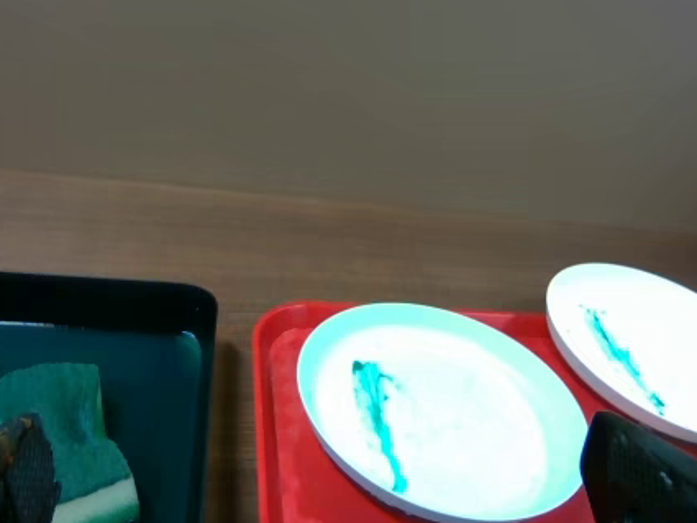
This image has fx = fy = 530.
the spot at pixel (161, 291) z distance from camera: 0.35 meters
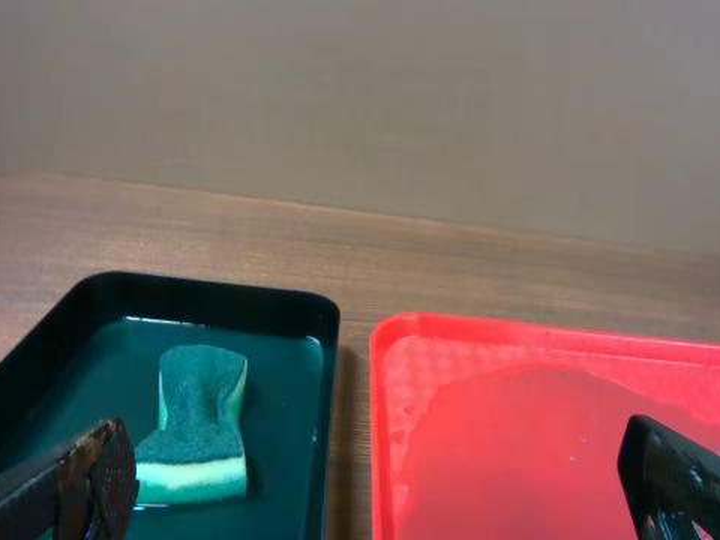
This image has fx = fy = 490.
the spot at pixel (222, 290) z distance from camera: 0.37 meters
